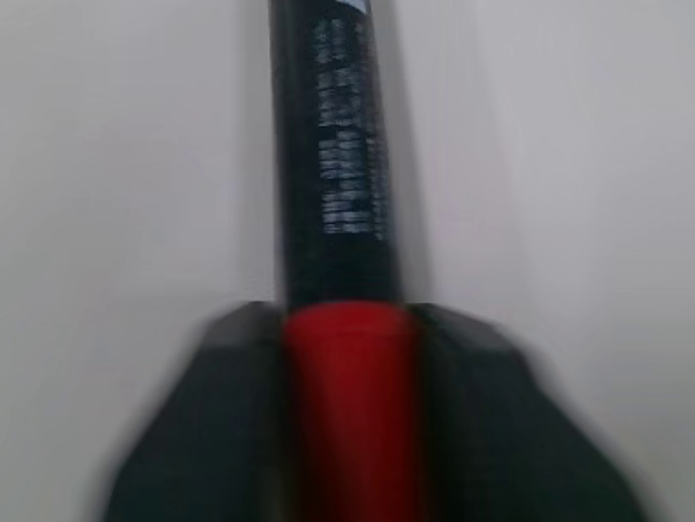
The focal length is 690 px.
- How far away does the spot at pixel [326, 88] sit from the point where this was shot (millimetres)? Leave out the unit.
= 107
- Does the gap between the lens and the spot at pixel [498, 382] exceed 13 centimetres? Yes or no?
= no
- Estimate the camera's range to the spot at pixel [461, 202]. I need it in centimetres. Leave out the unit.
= 12.2
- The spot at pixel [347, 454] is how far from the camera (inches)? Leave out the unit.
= 3.2
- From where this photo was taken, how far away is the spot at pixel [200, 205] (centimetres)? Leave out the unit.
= 11.5
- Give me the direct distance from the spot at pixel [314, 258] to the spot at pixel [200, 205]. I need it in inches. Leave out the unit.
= 1.2
